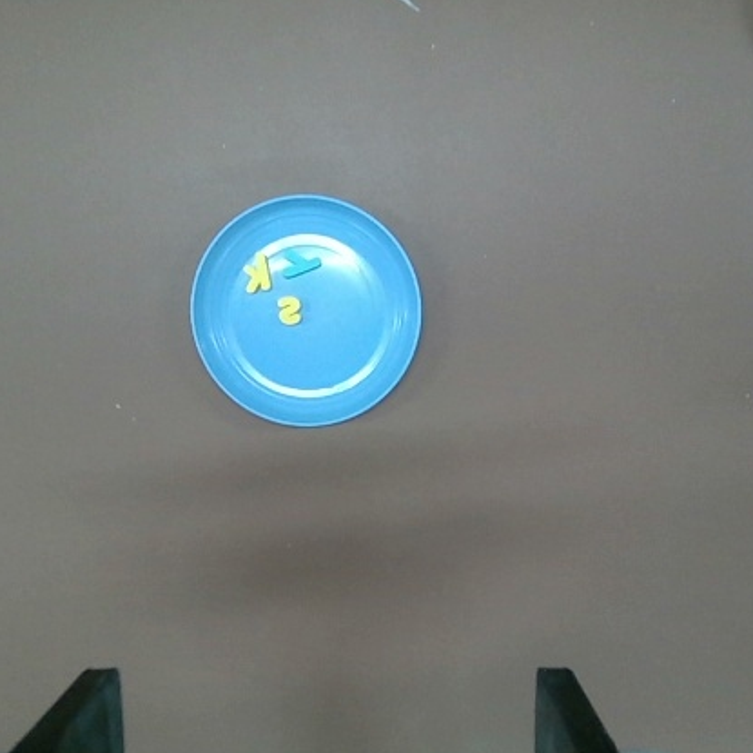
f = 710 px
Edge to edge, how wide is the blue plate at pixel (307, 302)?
198 mm
